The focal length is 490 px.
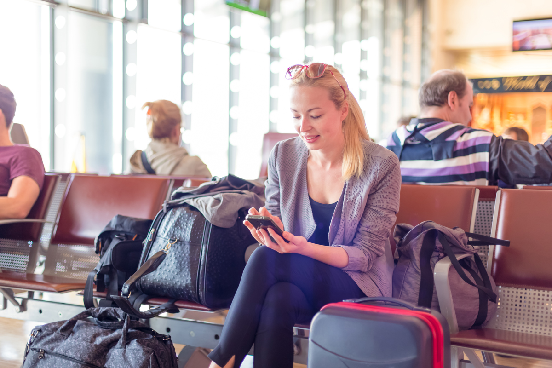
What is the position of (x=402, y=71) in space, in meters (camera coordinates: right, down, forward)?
(3.06, -2.72, 11.81)

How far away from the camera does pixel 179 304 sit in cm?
183

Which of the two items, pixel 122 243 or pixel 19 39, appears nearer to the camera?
pixel 122 243

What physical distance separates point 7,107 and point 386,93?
9670 mm

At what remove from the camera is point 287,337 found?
1433 mm

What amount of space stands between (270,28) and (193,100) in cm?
206

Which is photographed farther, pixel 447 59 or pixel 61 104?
pixel 447 59

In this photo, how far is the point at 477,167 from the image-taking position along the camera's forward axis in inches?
88.7

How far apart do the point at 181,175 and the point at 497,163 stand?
196cm

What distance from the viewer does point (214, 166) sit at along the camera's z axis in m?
7.18

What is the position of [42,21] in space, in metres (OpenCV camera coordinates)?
(-2.56, -1.78, 5.37)

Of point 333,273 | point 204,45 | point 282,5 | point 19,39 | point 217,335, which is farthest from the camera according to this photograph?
point 282,5

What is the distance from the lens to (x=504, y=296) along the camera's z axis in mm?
1798

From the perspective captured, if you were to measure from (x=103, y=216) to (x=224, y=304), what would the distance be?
0.98 m

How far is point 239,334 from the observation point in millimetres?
1424

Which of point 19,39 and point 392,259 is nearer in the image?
point 392,259

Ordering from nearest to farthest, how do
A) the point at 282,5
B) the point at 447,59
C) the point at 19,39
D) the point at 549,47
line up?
the point at 19,39 < the point at 282,5 < the point at 549,47 < the point at 447,59

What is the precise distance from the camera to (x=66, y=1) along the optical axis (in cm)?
547

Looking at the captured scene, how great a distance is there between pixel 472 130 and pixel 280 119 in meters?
6.03

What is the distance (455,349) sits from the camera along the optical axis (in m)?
1.56

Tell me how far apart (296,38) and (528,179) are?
6797 mm

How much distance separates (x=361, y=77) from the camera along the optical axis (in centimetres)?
1028

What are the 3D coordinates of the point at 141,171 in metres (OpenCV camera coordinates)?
(-0.99, -0.09, 3.60)
